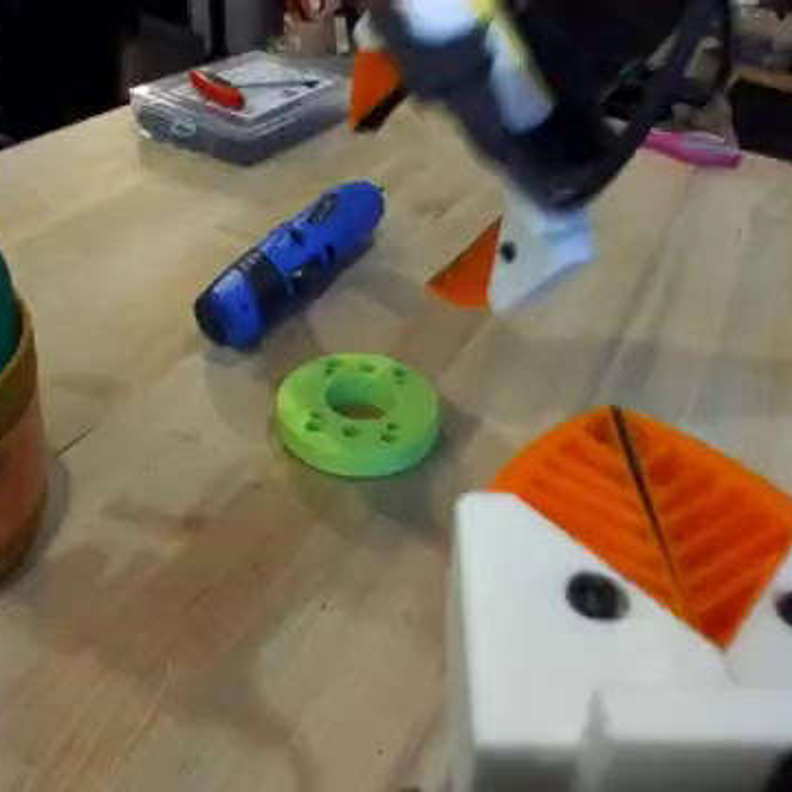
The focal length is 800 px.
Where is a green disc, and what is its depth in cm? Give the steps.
Position in the image: (359, 403)
Opposite edges: (276, 415), (438, 415)
Apparent span = 438 - 276 = 162 px
True span ~ 8.6 cm
Distance from the camera = focal length * true span / apparent span = 800 * 8.6 / 162 = 42.5 cm
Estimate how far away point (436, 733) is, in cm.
30.7
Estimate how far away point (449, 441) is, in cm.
44.6
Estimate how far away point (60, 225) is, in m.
0.60
